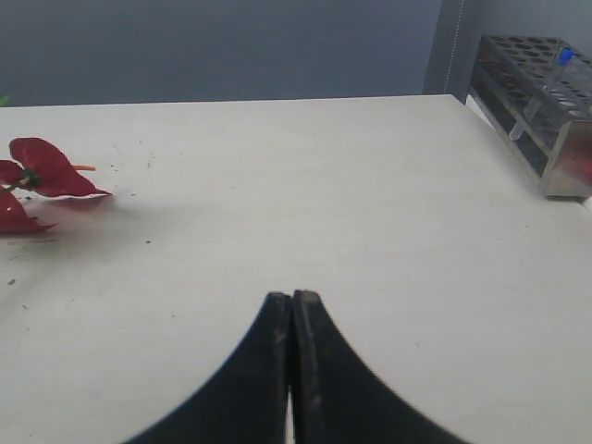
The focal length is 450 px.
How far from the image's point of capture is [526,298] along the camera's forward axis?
0.381 meters

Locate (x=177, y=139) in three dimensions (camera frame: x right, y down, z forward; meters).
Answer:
(-0.146, -0.079, 0.567)

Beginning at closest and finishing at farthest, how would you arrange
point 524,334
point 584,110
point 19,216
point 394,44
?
point 524,334, point 19,216, point 584,110, point 394,44

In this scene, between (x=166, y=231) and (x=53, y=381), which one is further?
(x=166, y=231)

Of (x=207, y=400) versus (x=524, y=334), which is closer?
(x=207, y=400)

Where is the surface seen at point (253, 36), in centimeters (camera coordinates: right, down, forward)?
(-8.3, -33.9, 93.2)

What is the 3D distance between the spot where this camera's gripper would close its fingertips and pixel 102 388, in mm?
228

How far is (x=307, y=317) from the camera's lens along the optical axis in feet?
0.326

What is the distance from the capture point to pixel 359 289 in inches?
14.79

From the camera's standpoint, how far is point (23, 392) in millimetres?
286

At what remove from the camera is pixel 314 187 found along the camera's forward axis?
19.49 inches

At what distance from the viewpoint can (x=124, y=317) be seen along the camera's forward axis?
338 millimetres

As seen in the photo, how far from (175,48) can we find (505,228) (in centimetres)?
72.4

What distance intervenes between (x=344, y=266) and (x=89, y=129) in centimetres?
38.3

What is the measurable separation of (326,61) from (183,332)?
2.597ft

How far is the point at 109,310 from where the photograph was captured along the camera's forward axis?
34.3cm

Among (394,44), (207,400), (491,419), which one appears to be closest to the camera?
(207,400)

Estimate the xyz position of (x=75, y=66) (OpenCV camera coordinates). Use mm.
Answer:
(-428, -267, 898)

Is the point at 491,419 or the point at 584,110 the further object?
the point at 584,110

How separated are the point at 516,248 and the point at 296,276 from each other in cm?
21.4

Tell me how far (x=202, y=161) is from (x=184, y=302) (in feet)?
0.704

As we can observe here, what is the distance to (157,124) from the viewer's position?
597 mm

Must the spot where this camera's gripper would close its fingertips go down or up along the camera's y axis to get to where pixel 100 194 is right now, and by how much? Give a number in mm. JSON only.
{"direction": "up", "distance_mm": 40}

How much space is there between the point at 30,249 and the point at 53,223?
0.037m

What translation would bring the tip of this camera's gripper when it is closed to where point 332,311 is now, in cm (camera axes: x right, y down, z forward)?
(3.0, 5.2, 23.4)

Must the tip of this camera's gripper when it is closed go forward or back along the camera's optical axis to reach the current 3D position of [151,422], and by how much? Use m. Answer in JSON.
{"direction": "forward", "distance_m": 0.157}

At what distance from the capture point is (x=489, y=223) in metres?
0.461
